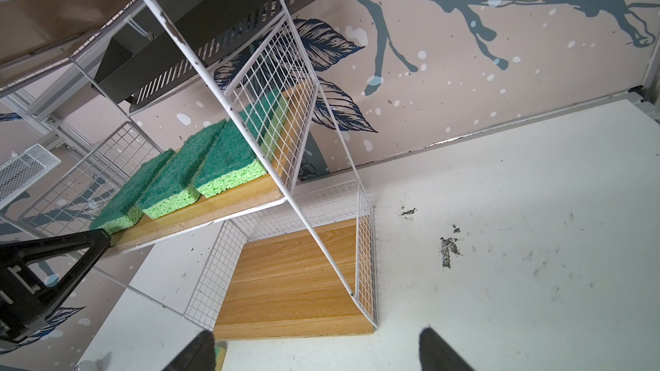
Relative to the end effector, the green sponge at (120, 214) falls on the left.
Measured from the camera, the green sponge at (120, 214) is 26.7 centimetres away.
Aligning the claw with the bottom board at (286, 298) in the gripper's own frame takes 4.6 centimetres left and 23.6 centimetres down.
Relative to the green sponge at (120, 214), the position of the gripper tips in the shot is lower.
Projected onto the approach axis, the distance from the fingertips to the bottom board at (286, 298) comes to 23.7 centimetres.
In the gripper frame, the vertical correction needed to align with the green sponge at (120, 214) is 4.6 centimetres down.
